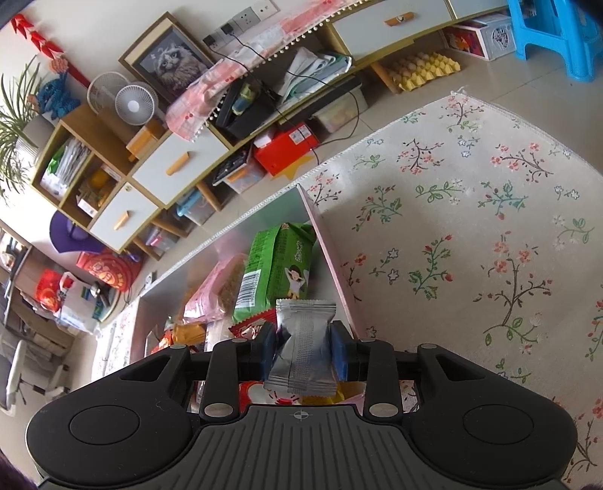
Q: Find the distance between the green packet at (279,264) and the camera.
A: around 21.3 cm
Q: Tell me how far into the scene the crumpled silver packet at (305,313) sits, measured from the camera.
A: around 12.4 cm
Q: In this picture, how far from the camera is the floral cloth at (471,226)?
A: around 18.3 cm
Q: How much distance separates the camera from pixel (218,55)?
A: around 86.2 cm
